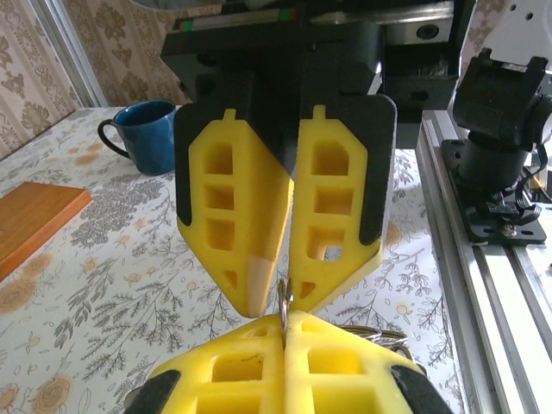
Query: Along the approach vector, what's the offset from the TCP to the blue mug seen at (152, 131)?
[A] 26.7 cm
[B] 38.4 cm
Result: B
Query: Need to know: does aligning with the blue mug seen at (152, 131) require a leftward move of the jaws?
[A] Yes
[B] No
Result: A
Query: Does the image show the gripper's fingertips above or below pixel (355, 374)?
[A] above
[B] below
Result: A
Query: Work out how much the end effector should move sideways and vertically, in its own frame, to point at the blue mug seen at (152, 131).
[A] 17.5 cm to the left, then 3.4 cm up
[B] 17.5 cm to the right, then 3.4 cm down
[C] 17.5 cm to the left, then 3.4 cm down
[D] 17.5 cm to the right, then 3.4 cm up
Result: C
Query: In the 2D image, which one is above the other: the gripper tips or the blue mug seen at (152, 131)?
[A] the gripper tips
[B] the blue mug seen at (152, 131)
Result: B
